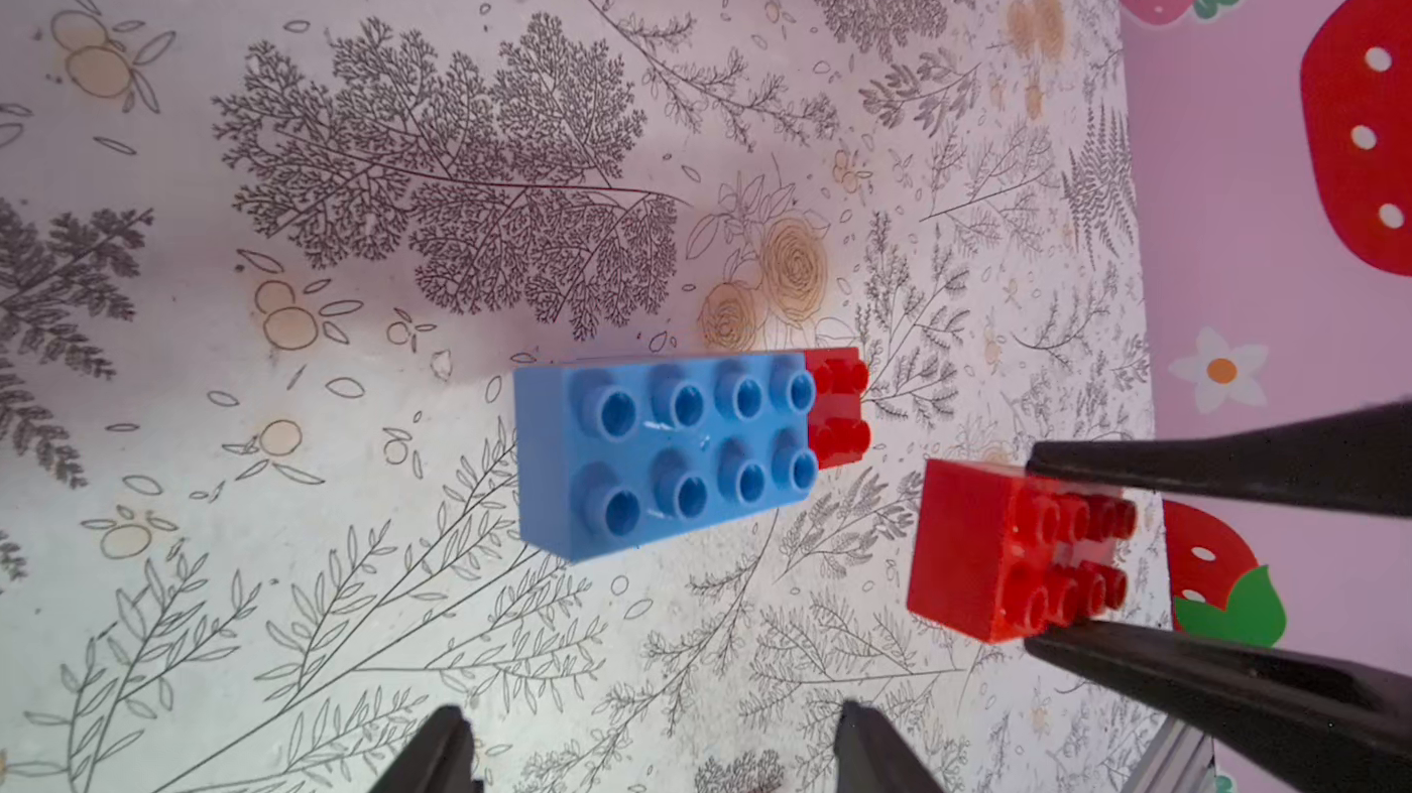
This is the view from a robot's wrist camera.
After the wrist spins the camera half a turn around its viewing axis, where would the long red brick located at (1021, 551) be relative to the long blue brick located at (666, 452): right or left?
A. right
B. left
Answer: B. left
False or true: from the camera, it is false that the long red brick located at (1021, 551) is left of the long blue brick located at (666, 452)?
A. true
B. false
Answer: A. true
